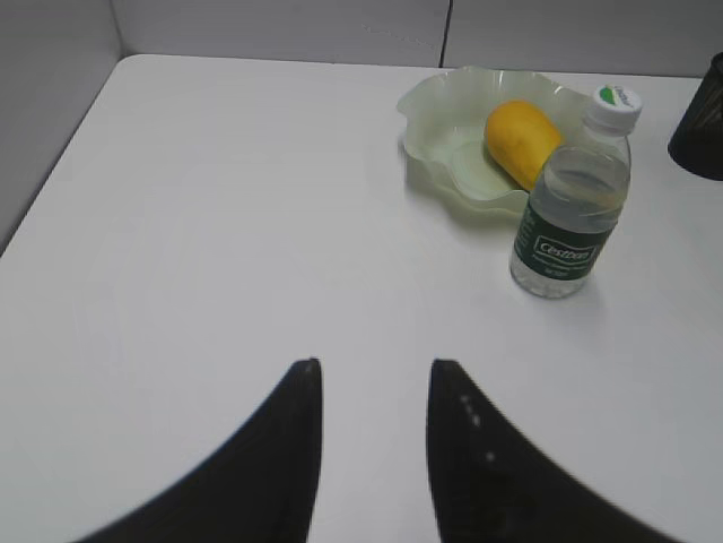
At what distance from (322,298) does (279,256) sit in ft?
0.190

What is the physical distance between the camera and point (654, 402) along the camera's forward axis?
393mm

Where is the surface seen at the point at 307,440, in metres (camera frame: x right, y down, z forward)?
(-0.009, 0.033, 0.098)

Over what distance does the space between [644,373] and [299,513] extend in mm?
385

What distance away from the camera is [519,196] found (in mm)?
472

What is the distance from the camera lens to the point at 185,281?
0.446 m

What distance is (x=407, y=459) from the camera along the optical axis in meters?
0.357

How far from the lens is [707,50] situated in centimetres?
67.9

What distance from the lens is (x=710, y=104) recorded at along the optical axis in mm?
533

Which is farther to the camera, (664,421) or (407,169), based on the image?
(407,169)

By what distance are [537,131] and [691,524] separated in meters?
0.331

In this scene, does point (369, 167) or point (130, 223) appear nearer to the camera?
point (130, 223)

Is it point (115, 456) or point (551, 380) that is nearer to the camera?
point (115, 456)

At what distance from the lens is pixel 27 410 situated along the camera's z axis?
14.49 inches

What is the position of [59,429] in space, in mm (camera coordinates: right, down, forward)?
(-194, 114, 360)

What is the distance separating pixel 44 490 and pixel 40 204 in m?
0.264

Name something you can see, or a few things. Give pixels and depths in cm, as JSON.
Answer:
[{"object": "plate", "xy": [447, 141], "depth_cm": 58.5}]

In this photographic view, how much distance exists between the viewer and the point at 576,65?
0.693 metres
